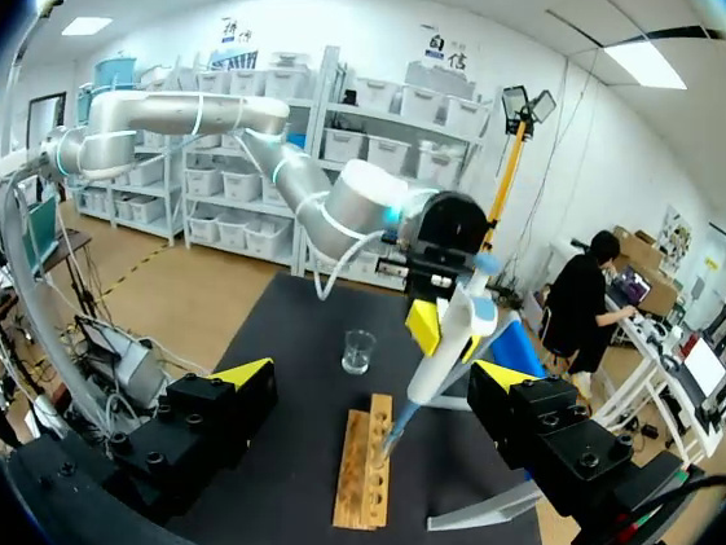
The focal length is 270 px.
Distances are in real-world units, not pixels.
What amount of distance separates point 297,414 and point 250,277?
1.825m

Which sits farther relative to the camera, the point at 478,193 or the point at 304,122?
the point at 478,193

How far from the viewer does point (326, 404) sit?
19.89 inches

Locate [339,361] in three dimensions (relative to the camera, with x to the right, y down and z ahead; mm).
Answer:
(-55, 208, 613)

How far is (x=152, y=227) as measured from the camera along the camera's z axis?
221.2 cm

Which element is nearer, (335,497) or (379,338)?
(335,497)

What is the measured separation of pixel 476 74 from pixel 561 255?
1756 millimetres

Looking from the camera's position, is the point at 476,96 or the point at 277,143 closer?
the point at 277,143

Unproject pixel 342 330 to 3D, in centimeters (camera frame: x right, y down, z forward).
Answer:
(-5.5, 15.3, 71.0)

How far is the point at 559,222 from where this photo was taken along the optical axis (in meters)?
2.249

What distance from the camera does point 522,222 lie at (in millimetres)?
2293

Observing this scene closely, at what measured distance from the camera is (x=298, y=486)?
0.342m

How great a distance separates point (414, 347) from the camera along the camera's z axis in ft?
2.291

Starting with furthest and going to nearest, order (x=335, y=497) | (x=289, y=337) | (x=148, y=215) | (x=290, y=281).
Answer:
(x=148, y=215)
(x=290, y=281)
(x=289, y=337)
(x=335, y=497)

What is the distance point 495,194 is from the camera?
7.247ft

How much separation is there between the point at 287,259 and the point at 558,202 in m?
2.657

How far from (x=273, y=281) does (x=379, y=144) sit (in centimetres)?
129.6

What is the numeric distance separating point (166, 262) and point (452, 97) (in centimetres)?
264.9

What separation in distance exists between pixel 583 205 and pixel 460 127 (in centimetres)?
176.6

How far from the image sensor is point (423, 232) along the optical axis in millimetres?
267

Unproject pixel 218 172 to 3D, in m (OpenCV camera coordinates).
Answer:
(-1.245, -0.839, 1.986)

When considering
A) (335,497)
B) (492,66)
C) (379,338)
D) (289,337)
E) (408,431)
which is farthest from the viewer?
(492,66)

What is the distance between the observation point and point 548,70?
1553 millimetres
